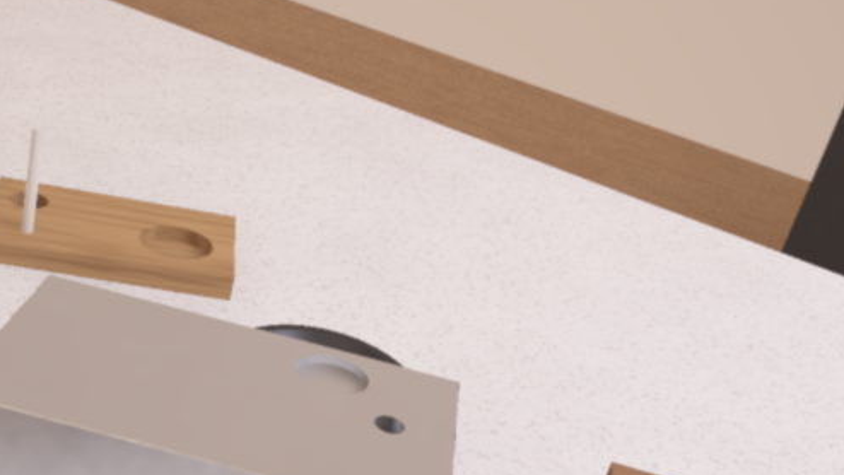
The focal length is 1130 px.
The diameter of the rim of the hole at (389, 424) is 0.9 cm.
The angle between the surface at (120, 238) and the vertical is 90°.
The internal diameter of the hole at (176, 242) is 3.8 cm.
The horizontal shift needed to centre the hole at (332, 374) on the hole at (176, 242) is 22.5 cm.
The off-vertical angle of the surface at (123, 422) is 90°.
